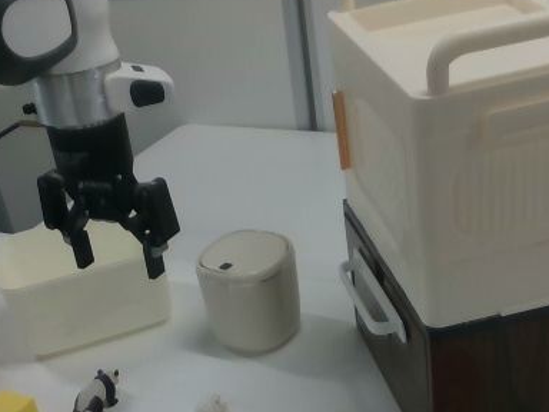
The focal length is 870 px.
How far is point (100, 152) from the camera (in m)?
0.812
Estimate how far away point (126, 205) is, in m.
0.850
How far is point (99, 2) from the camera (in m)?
0.761
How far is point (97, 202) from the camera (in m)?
0.850
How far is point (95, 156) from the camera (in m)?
0.812
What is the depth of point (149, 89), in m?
0.805
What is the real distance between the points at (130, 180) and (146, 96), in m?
0.085
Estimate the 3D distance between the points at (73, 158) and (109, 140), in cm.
3.7
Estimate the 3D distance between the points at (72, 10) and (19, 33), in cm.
6.7
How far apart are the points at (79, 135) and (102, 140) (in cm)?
2.1
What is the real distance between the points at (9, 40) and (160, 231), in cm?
23.1
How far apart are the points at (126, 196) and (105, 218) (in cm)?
4.1
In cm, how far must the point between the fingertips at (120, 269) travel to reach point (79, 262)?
4.6
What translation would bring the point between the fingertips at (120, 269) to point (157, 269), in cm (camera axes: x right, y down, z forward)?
4.4, 0.2, -3.4
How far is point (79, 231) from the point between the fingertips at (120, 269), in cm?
5.9
